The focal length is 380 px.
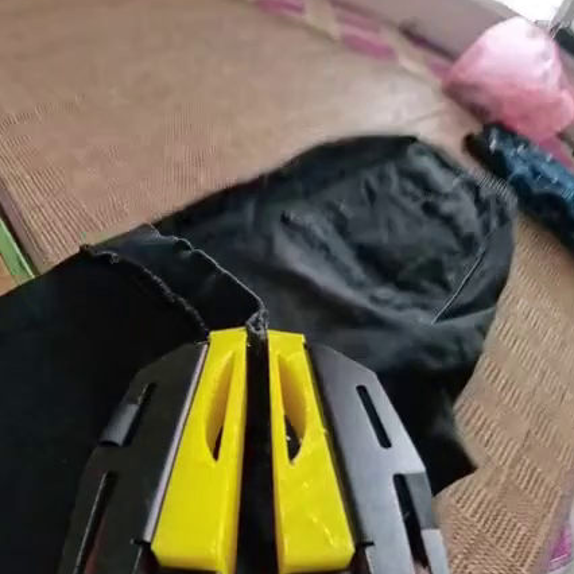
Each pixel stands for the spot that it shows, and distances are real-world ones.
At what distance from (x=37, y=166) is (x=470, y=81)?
1.037 metres

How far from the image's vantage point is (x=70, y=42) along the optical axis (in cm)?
65.0

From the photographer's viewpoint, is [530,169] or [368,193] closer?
[368,193]

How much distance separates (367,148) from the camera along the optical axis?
0.497 meters

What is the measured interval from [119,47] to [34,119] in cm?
33.3

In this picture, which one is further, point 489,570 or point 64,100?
point 64,100

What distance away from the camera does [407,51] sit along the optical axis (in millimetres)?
1179

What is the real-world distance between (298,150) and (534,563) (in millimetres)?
568

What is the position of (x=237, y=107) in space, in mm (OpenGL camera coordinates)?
(-75, 289, -573)

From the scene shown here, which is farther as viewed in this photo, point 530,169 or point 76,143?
point 530,169

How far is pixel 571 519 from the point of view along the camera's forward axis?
29.4cm

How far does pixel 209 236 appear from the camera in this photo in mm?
351

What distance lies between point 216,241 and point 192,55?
0.560 metres

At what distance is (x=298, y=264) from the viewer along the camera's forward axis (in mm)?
344

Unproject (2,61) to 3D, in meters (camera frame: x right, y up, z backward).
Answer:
(-0.553, 0.473, -0.557)

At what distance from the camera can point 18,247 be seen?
307 mm

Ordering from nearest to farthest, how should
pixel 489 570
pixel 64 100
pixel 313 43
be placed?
1. pixel 489 570
2. pixel 64 100
3. pixel 313 43

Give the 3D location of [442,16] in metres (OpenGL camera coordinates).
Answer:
(0.676, 1.171, -1.349)

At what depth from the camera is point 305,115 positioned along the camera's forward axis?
609 millimetres

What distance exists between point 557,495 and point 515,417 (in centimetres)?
10.2

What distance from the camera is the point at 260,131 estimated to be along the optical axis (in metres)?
0.536

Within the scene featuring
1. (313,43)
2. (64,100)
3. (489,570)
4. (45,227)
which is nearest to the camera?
(489,570)

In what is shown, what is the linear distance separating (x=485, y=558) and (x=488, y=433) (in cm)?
12.1
